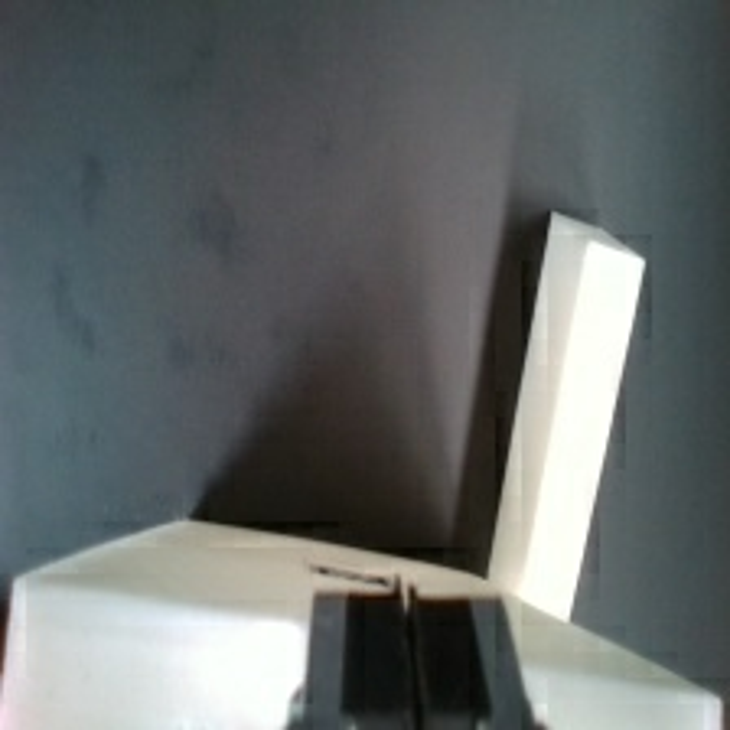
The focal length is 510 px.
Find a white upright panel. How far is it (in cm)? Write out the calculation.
Position in the image: (571, 408)
Edge pixels: (517, 407), (610, 425)
Apparent span = √((610 - 517)² + (425 - 407)²) = 95 px
Physical span ≈ 3.5 cm
Distance = focal length × physical span / apparent span = 510 × 3.5 / 95 = 18.8 cm
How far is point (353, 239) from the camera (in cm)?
19.4
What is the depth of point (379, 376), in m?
0.205
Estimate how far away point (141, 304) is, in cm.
19.3
